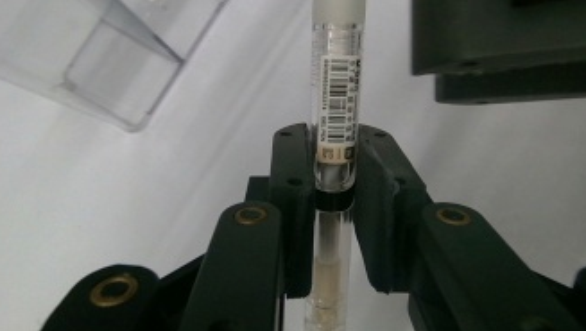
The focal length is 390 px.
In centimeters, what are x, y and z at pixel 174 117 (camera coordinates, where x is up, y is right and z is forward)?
(2.4, -5.8, 19.2)

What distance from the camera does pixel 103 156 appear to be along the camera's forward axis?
195 millimetres

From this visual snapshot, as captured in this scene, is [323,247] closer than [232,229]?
No

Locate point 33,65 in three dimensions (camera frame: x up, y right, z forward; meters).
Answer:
(0.033, -0.085, 0.127)

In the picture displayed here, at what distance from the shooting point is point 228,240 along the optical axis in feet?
0.224

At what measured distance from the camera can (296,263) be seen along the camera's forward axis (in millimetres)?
84

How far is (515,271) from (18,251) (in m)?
0.217

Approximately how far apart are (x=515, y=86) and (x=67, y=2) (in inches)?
5.23

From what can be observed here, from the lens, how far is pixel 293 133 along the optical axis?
11.3 cm

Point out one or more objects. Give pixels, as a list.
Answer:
- clear box (94, 24)
- clear pen (336, 92)

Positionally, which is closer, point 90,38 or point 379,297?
point 90,38

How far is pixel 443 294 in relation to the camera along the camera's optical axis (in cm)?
6.4

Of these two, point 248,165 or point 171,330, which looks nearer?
point 171,330

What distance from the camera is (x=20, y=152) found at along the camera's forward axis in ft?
0.665

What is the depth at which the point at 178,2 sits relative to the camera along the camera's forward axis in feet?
0.549

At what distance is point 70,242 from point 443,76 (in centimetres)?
18.3

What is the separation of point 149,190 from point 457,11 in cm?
16.1

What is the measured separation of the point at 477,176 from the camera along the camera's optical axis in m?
0.164
